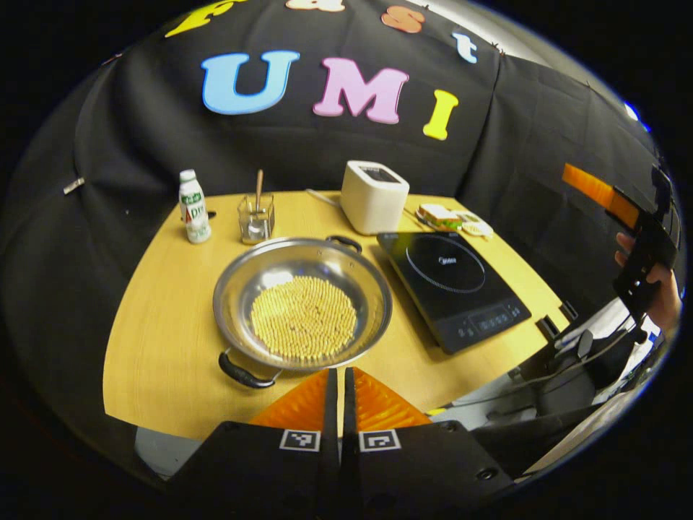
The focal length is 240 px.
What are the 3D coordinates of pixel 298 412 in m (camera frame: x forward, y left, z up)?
(0.084, 0.022, -0.079)

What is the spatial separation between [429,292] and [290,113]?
77.3 centimetres

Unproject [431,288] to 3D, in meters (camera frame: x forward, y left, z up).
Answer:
(0.397, -0.152, -0.057)

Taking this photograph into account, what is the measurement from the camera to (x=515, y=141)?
79.1 centimetres

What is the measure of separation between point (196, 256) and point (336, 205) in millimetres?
474

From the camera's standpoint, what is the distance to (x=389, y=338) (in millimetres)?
359

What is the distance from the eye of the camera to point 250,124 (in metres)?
0.62

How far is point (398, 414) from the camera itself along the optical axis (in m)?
0.08

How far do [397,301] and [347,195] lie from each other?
1.304 ft

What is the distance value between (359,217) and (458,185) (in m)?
0.89

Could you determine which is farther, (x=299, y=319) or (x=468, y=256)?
(x=468, y=256)

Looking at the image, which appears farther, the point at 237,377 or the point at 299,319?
the point at 299,319

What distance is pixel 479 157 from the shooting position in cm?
97.2

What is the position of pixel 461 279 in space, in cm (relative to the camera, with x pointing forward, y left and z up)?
(41.8, -22.5, -4.3)

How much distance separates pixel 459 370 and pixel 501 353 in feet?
0.36

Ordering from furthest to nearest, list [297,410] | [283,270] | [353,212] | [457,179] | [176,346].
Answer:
[457,179], [353,212], [283,270], [176,346], [297,410]

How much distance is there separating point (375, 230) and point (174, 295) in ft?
1.64

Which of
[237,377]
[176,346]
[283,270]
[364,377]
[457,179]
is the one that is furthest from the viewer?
[457,179]

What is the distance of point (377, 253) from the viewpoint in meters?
0.56

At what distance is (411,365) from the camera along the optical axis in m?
0.32

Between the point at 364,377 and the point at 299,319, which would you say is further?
the point at 299,319

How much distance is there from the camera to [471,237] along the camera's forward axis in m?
0.66

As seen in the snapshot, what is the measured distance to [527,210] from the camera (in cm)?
84.7
